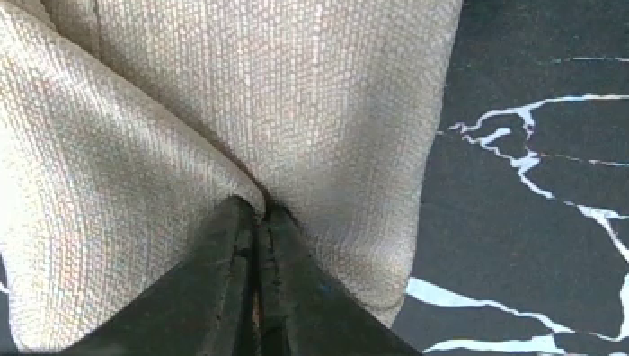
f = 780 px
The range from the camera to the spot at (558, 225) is 15.3 cm.
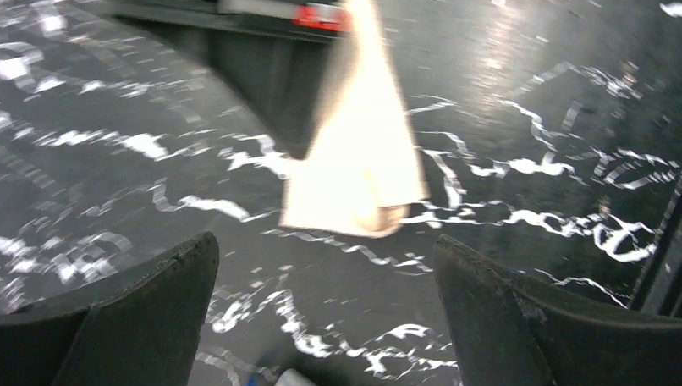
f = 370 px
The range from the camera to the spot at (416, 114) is 22.9 cm.
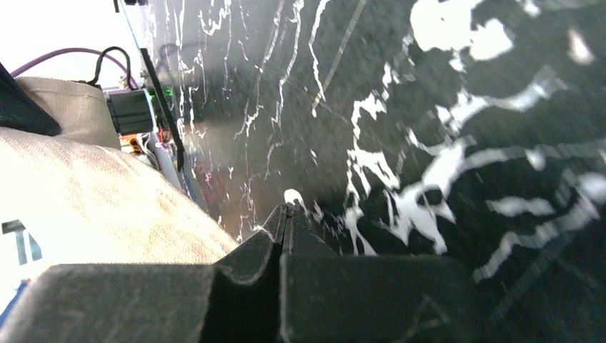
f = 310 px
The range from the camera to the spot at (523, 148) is 6.3 cm.
